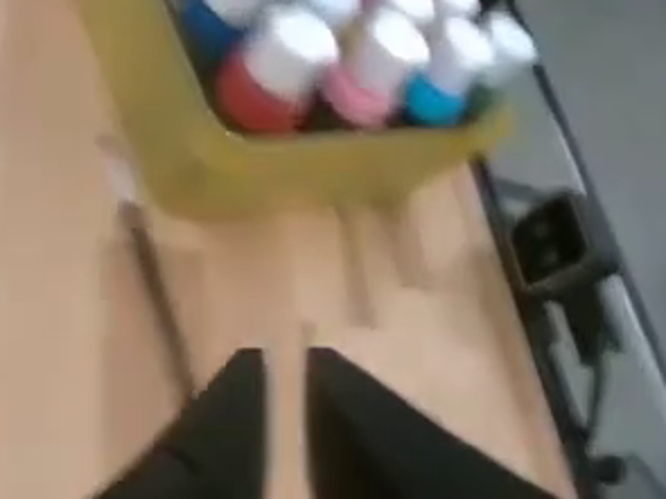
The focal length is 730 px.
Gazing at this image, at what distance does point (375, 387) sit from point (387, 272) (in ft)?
0.942

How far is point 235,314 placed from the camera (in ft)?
1.024

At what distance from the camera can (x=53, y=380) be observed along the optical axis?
0.824 ft

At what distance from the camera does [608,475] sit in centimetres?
38.7

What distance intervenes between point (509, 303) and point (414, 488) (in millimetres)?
363

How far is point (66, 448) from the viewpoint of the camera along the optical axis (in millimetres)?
242

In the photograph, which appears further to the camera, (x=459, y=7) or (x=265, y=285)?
(x=459, y=7)

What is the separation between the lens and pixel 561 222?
1.334ft

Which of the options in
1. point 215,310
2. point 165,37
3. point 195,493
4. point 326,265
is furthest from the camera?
point 326,265

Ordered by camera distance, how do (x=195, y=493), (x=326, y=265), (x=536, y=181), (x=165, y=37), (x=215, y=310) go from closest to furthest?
(x=195, y=493)
(x=165, y=37)
(x=215, y=310)
(x=326, y=265)
(x=536, y=181)

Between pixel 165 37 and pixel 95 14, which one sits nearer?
pixel 165 37

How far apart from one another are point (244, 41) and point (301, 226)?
0.349 ft

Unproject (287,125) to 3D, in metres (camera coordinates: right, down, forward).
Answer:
(-0.019, -0.050, 0.295)

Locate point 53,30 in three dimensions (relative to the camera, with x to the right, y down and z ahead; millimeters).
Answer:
(-136, -107, 339)

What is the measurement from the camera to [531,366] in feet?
1.323

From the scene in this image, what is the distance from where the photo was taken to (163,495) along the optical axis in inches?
2.43

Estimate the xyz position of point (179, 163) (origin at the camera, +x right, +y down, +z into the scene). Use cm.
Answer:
(-6.4, -3.5, 29.7)

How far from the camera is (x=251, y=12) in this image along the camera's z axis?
0.925 feet

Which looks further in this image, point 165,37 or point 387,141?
point 387,141

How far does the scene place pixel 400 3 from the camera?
12.49 inches

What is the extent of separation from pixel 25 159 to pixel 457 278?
23.1cm

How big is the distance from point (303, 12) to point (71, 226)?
0.126m
